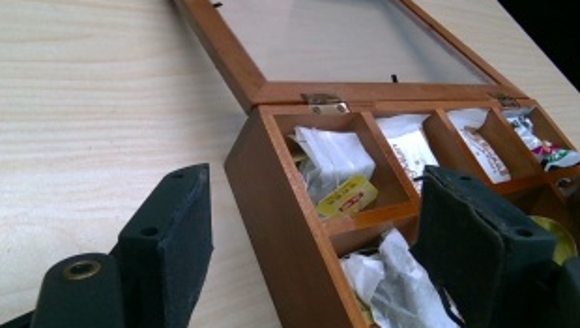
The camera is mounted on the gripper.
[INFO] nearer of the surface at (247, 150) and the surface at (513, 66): the surface at (247, 150)
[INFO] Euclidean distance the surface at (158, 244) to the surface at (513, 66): 53.8 centimetres
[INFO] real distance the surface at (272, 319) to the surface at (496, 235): 13.6 centimetres
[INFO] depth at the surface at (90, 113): 20.9 centimetres
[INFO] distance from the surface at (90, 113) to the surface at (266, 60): 10.7 centimetres
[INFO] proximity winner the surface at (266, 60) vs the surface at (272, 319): the surface at (272, 319)
